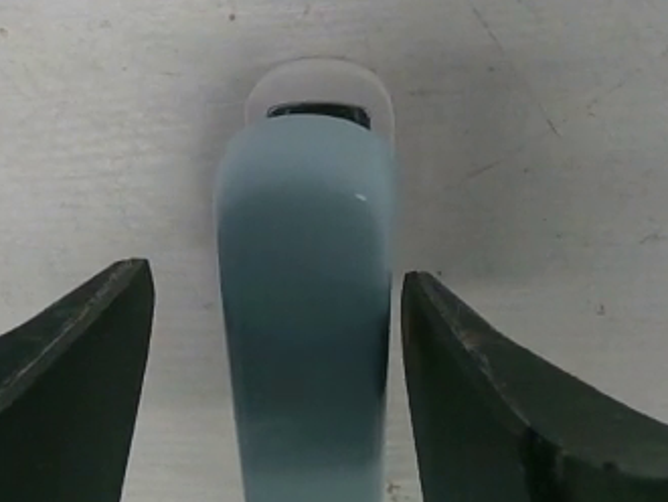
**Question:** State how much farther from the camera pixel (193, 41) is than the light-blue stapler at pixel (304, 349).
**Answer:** 25 mm.

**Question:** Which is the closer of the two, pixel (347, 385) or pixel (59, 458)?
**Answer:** Pixel (59, 458).

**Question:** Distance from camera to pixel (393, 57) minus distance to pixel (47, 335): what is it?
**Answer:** 54 mm.

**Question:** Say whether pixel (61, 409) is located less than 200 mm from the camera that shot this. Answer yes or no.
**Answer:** Yes.

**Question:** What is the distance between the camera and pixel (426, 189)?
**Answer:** 169 mm.

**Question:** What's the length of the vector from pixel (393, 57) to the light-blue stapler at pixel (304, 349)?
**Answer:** 62 mm.

